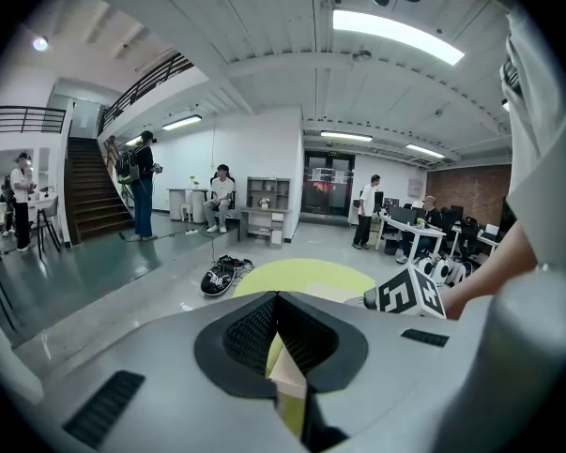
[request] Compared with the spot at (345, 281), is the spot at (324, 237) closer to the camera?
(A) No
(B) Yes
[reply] (A)
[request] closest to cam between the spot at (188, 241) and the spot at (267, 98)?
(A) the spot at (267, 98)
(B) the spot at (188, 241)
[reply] (B)
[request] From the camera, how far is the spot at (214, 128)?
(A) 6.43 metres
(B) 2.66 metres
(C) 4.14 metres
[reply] (B)
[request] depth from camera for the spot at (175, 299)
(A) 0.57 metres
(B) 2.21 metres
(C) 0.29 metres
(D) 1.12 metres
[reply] (D)
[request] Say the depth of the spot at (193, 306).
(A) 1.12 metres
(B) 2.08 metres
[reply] (A)
